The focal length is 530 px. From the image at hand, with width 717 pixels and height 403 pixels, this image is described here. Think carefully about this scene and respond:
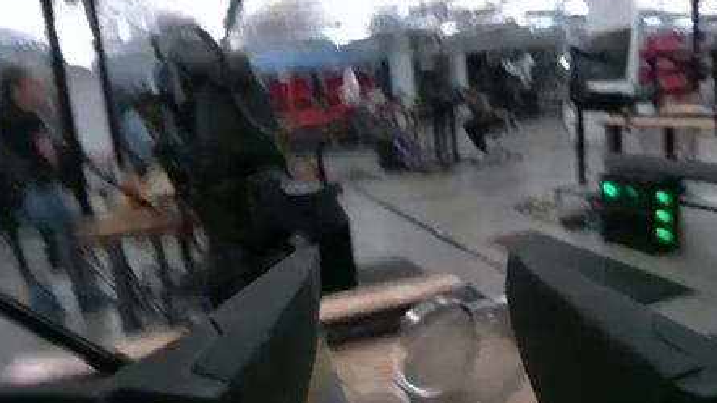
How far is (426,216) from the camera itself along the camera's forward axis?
425.3cm

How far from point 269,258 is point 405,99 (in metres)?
5.09

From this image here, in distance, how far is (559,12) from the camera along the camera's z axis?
5.04 metres

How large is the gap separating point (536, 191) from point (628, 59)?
1499 millimetres

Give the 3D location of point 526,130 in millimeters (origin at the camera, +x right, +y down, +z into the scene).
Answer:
(1752, -743, 5367)

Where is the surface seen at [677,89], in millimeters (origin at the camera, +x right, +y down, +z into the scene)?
(2030, -712, 3232)

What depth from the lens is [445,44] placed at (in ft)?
17.28

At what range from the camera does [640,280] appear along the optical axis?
283.6 cm

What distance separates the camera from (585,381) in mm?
76

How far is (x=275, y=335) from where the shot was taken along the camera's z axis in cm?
7.2

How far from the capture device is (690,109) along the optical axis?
118.98 inches

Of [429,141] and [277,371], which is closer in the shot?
[277,371]

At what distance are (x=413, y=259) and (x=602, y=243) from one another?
1.29 m

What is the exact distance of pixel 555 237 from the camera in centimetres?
355.0

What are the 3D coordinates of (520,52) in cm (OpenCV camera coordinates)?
(164.0, -150.9, 519.7)

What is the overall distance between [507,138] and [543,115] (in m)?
0.42

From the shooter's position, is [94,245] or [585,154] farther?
[585,154]

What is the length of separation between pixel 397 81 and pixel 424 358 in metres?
4.96

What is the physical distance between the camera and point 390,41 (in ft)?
17.35

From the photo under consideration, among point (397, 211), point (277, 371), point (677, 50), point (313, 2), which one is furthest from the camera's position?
point (313, 2)

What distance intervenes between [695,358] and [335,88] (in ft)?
17.86

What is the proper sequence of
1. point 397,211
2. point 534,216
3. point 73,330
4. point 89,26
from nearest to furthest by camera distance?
point 73,330, point 89,26, point 534,216, point 397,211
